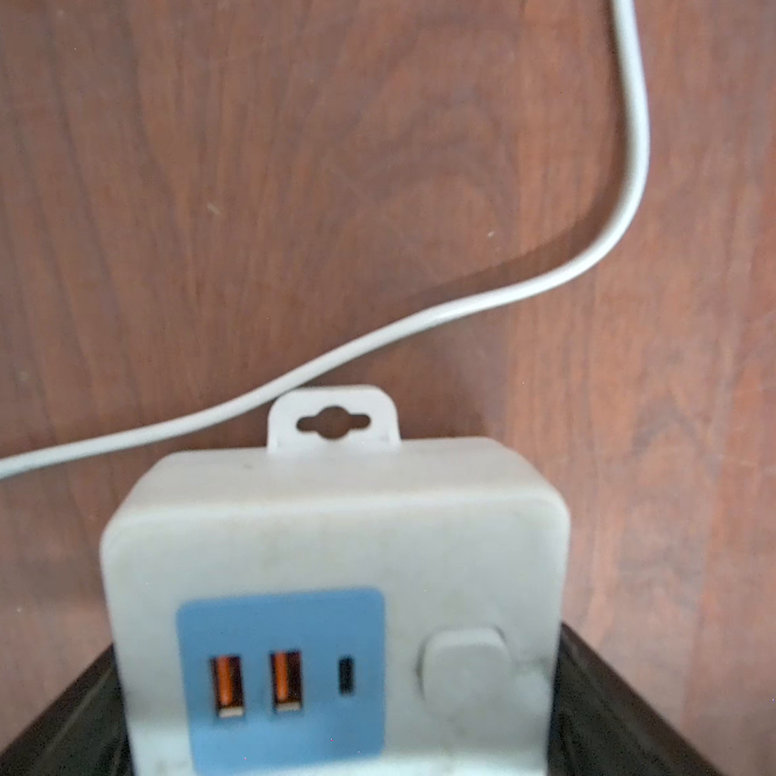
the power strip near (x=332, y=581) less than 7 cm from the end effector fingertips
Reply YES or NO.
YES
